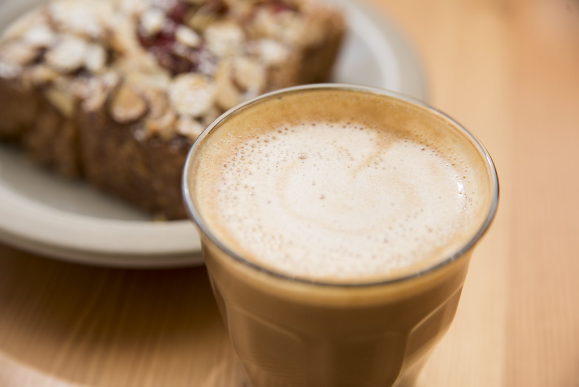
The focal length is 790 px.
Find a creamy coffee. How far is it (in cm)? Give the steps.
Position in the image: (336, 193)
Endpoints: (197, 189), (480, 203)
Apparent span = √((480 - 197)² + (203 - 189)²) = 283 px
Physical span ≈ 7.5 cm
Distance = focal length × physical span / apparent span = 790 × 7.5 / 283 = 20.9 cm
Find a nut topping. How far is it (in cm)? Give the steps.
Position in the image: (191, 94)
Endpoints: (169, 86), (213, 102)
Apparent span = √((213 - 169)² + (102 - 86)²) = 47 px
Physical span ≈ 1.8 cm
Distance = focal length × physical span / apparent span = 790 × 1.8 / 47 = 30.3 cm
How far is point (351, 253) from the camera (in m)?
0.197
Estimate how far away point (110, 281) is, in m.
0.279
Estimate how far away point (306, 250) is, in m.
0.198
